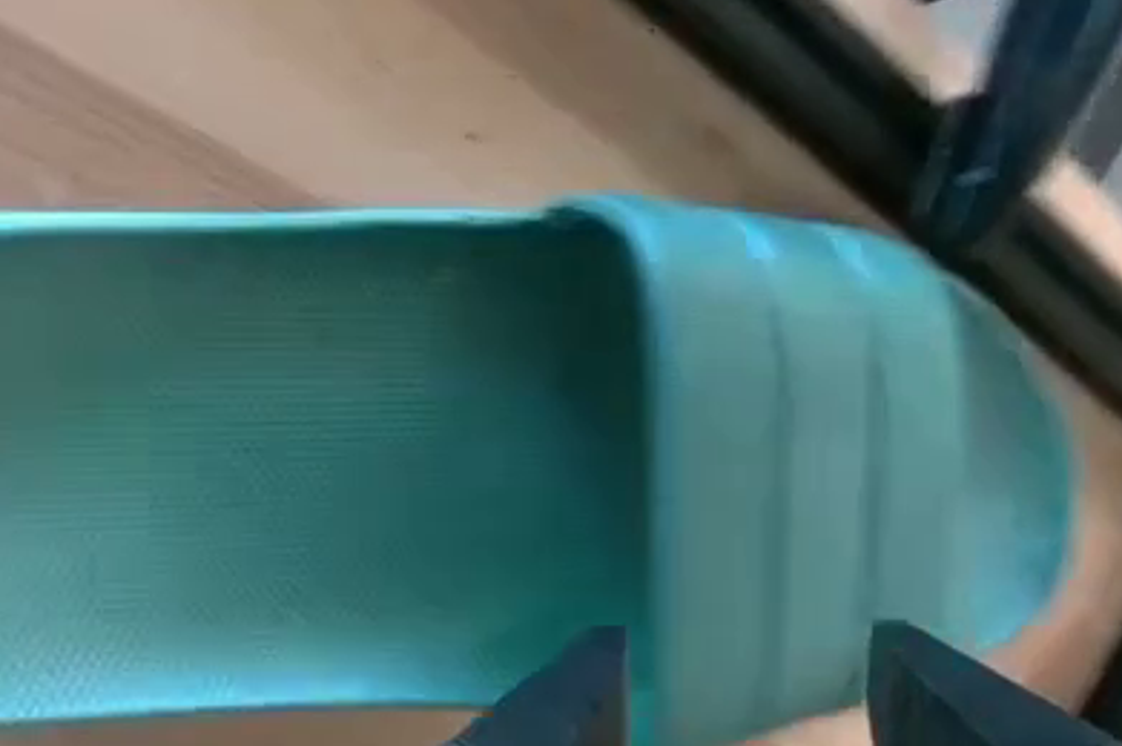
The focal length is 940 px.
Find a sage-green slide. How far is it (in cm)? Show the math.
Location: (190, 460)
Edges: (404, 213), (404, 704)
Span in pixels = 704 - 213 = 491 px
True span ~ 9.0 cm
Depth = focal length * true span / span in pixels = 940 * 9.0 / 491 = 17.2 cm
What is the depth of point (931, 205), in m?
0.209
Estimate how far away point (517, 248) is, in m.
0.172
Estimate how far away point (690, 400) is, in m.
0.154
